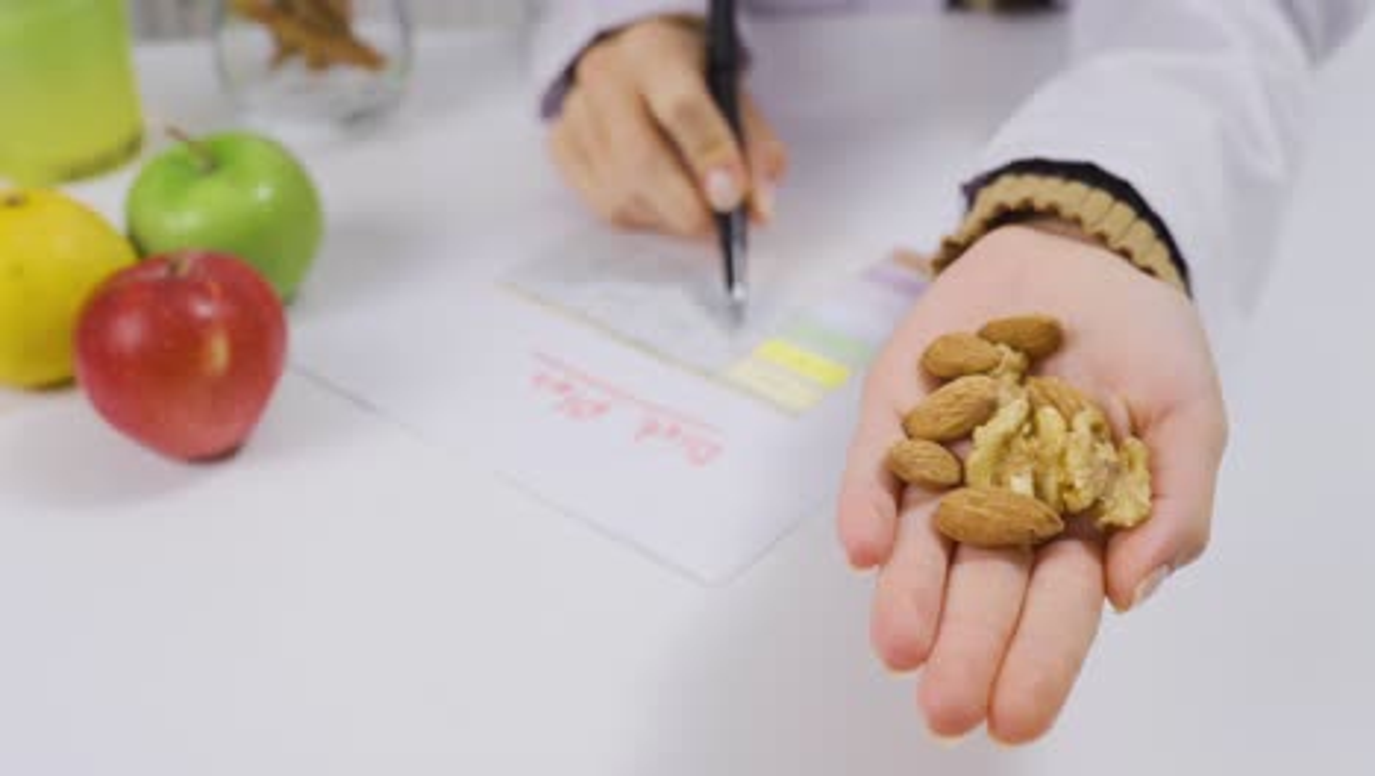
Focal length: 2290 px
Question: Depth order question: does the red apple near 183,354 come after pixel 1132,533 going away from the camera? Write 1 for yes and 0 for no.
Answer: 1

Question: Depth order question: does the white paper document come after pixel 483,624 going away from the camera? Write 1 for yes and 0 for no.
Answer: 1

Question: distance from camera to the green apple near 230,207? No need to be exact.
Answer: From the lens, the green apple near 230,207 is about 939 millimetres away.

